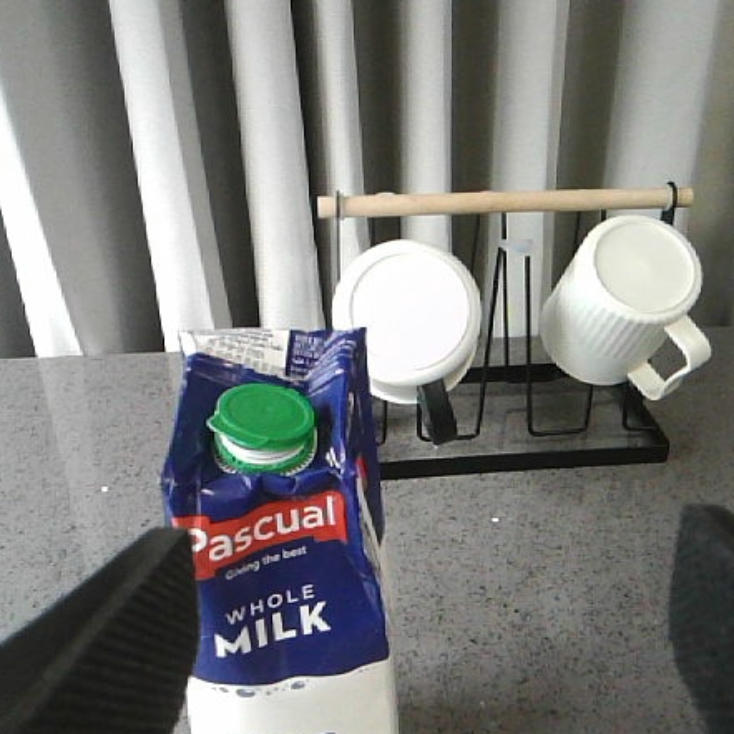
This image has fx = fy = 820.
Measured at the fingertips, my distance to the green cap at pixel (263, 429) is 14.2 centimetres.
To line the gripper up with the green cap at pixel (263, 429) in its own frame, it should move 5.5 centimetres left and 3.3 centimetres down.
